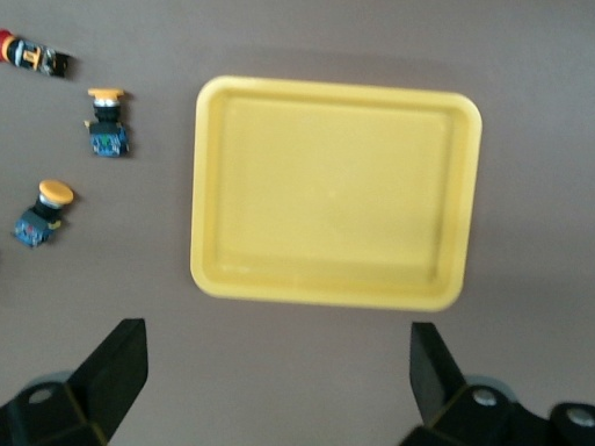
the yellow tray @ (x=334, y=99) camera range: 52 cm
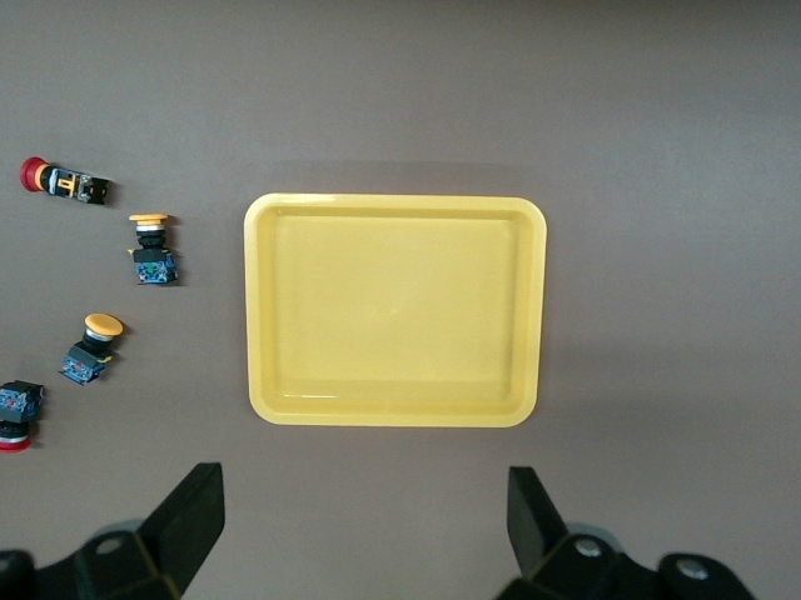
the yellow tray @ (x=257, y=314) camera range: 54 cm
